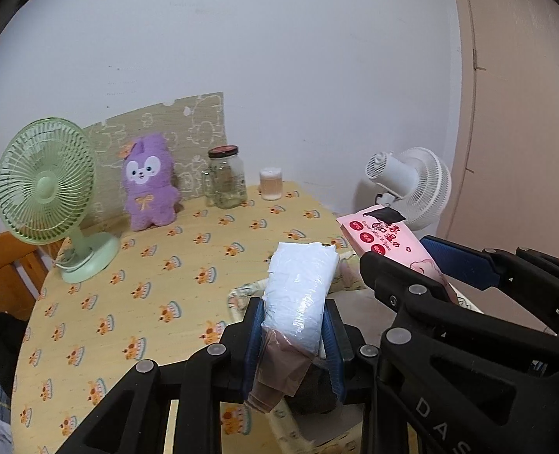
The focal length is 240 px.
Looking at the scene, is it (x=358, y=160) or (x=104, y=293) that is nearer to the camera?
(x=104, y=293)

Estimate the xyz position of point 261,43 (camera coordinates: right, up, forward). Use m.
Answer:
(-0.053, 0.489, 0.498)

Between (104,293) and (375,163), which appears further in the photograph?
(375,163)

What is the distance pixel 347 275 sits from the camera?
0.792 feet

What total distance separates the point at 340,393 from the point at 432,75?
113.3 cm

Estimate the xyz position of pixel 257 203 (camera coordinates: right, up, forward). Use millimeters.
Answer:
(-53, 57, 584)

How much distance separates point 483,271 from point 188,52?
669 mm

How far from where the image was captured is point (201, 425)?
0.041 meters

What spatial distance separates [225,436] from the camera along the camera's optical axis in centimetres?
15.9

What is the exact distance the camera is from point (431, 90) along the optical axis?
737mm

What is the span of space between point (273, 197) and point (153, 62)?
18.90 inches

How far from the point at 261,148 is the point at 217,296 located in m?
0.454

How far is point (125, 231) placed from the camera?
513mm

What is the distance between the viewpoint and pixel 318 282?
0.374ft

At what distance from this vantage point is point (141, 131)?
499mm

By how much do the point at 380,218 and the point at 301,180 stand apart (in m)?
0.617

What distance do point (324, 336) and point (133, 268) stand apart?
16.56 inches

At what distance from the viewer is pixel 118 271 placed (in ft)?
1.259

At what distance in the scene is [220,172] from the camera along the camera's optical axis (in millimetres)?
525

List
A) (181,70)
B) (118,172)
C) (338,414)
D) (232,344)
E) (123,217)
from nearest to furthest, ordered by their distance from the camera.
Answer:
(232,344)
(338,414)
(181,70)
(118,172)
(123,217)

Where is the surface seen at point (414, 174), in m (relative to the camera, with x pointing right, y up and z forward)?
(0.417, 0.170, 0.651)

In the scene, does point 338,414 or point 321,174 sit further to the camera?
point 321,174

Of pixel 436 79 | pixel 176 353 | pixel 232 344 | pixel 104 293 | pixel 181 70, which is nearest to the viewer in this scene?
pixel 232 344
